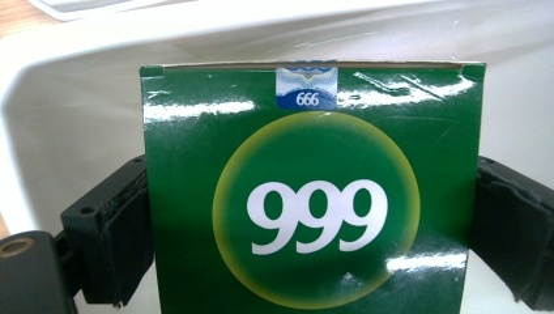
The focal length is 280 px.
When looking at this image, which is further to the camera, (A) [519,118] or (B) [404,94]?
(A) [519,118]

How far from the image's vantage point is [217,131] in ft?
0.225

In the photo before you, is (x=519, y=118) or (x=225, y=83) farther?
(x=519, y=118)

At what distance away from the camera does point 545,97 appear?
20.6 cm

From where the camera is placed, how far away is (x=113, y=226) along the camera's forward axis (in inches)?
2.48

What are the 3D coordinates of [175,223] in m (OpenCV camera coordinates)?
(-0.025, 0.017, 0.072)

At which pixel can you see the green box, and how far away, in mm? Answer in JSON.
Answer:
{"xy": [312, 190], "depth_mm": 72}

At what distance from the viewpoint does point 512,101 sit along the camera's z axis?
0.205 metres

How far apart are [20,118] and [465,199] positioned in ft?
0.405

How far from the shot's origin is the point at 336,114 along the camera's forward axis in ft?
0.227

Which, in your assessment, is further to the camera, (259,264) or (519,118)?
(519,118)

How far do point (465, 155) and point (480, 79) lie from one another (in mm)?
19

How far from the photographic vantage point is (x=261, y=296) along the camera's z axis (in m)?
0.075

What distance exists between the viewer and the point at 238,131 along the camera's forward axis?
0.069m

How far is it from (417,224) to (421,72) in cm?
3.9

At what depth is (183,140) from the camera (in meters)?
0.069

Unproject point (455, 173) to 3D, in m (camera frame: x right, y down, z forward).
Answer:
(0.047, 0.004, 0.074)
